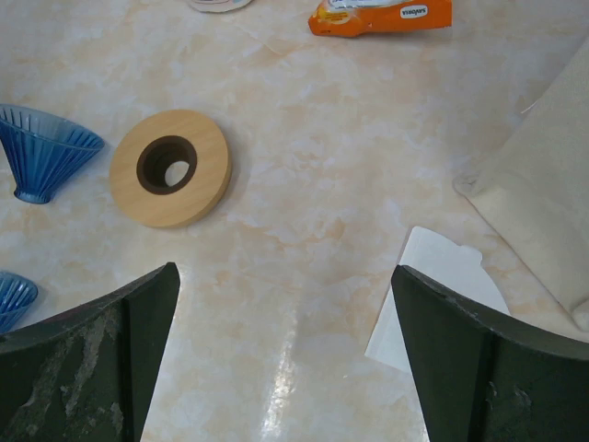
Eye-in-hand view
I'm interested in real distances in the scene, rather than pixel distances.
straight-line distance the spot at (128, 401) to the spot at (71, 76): 447 millimeters
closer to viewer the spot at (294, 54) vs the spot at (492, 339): The spot at (492, 339)
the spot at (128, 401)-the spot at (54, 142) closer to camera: The spot at (128, 401)
